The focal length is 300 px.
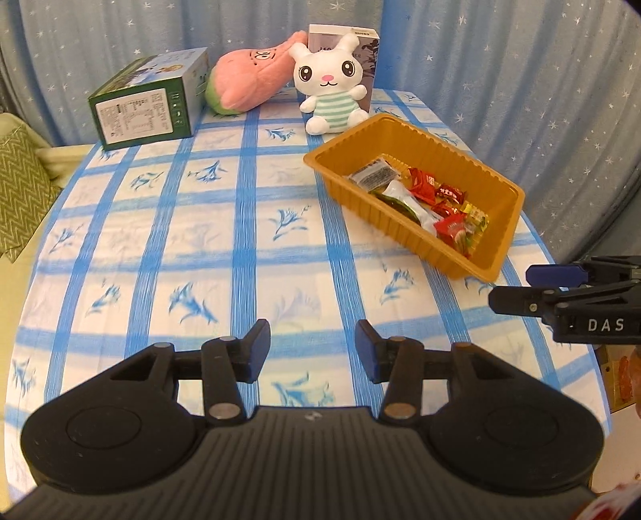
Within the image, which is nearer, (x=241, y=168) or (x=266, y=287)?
(x=266, y=287)

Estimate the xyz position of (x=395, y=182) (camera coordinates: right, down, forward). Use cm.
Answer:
(12.0, -10.4, 41.7)

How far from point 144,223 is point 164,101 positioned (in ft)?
0.784

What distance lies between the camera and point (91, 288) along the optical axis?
0.303 metres

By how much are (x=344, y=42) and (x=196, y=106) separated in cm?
31.3

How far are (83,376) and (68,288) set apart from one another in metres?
0.130

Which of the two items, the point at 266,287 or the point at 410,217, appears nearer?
the point at 266,287

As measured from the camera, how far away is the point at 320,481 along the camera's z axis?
0.041m

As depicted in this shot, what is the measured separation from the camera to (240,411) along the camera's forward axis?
0.060 metres

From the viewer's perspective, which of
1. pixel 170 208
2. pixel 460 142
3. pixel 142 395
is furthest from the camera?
pixel 460 142

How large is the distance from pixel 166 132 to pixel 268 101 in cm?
24.5

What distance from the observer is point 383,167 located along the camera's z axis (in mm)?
428

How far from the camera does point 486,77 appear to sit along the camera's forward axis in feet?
2.018

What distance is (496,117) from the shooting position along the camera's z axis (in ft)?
2.226

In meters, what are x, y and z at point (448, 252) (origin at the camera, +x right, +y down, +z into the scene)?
(0.140, -0.001, 0.289)

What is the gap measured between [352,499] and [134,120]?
1.992ft

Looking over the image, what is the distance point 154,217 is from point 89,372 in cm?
22.9

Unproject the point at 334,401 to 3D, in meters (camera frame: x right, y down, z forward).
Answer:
(0.020, 0.139, 0.255)

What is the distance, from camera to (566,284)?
17.2 centimetres

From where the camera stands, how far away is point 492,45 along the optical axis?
21.39 inches

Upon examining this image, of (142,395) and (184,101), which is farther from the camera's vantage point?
(184,101)

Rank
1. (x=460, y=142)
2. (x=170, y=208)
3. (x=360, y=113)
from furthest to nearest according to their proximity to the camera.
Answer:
(x=460, y=142), (x=360, y=113), (x=170, y=208)

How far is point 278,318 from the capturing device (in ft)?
1.002
